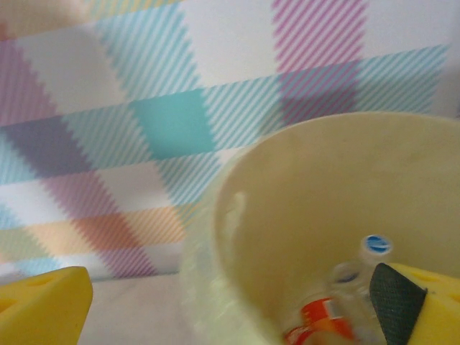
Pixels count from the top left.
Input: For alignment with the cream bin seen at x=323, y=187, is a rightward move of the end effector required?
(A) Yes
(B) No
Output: A
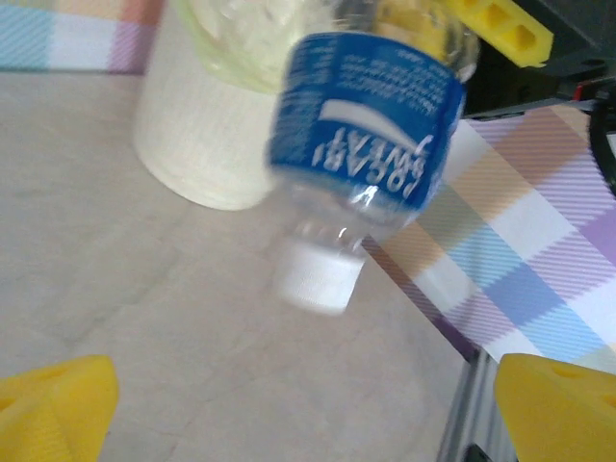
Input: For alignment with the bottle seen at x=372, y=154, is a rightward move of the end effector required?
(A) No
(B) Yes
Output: B
